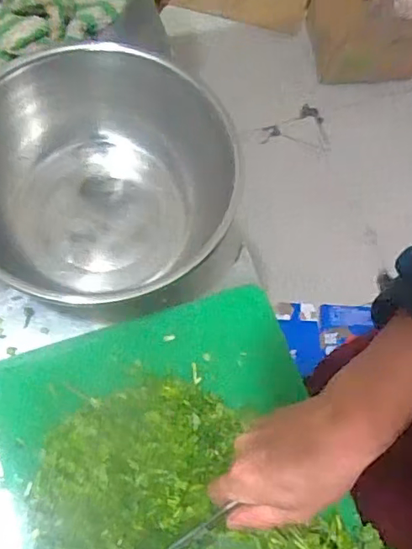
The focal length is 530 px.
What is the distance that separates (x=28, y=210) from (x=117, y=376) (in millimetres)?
223

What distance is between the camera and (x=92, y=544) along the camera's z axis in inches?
18.06

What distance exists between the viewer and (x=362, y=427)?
1.263 ft

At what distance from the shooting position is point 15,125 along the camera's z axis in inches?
23.81

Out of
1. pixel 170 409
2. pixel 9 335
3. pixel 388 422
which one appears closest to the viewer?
pixel 388 422

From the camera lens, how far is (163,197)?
66.6cm

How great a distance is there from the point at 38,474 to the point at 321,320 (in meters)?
1.135

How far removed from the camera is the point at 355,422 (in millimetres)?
386

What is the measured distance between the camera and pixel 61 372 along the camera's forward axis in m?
0.540

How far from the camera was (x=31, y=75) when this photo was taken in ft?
1.918

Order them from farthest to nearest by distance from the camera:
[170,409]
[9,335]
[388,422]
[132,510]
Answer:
[9,335]
[170,409]
[132,510]
[388,422]

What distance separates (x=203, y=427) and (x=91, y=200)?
311 mm

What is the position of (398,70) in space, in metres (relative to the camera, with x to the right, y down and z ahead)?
(0.630, -0.673, 1.843)

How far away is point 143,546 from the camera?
0.448 meters

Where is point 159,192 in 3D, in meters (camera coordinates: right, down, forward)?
(-0.060, -0.103, 0.667)

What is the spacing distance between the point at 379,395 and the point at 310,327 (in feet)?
3.806

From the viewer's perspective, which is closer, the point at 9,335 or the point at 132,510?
the point at 132,510

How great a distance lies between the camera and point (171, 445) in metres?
0.474

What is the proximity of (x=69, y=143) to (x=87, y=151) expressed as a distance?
0.078ft

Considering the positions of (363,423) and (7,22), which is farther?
(7,22)

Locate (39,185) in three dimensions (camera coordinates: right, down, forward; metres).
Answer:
(-0.201, -0.107, 0.624)

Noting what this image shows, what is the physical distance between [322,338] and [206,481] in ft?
3.421

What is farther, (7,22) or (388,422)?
(7,22)
